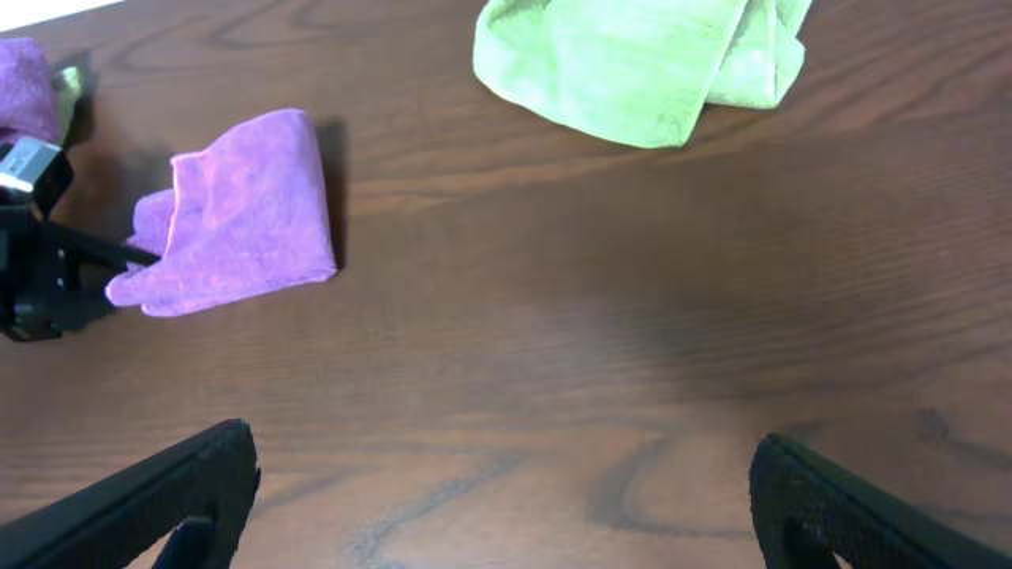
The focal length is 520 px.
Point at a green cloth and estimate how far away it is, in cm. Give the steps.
Location: (617, 65)
Opposite edges: (476, 73), (797, 73)
Size in pixels = 797 - 476 = 321 px
True size ~ 22.5 cm
Distance from the camera = focal length * true size / size in pixels = 520 * 22.5 / 321 = 36.4 cm
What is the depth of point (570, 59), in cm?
38.0
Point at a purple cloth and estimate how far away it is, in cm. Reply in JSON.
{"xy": [233, 228], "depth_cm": 35.9}
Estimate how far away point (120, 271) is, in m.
0.388
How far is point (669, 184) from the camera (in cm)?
34.2
